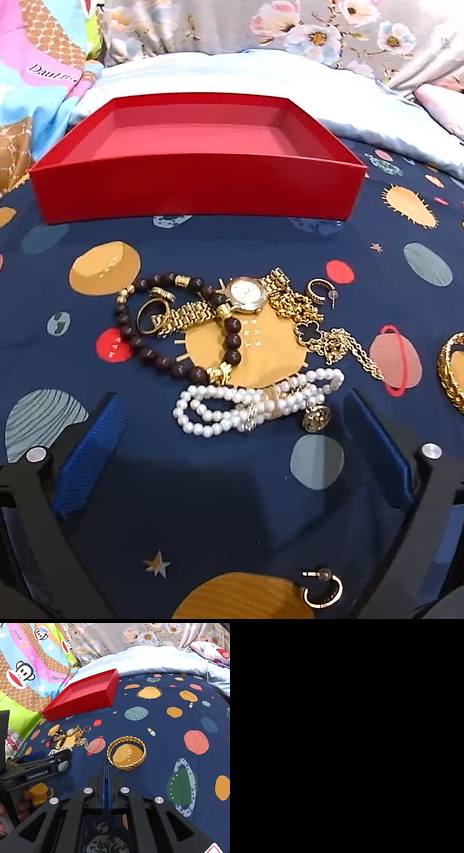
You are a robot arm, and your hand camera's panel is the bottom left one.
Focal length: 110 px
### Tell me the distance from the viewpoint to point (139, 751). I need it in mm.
159 mm.

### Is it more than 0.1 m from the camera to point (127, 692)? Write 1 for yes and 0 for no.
1

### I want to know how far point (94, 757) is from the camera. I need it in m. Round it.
Depth: 0.18 m.

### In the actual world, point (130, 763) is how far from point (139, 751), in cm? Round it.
approx 2 cm

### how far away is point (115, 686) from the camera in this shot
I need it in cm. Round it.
I'd estimate 33 cm.

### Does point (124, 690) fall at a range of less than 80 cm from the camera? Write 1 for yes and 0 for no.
1

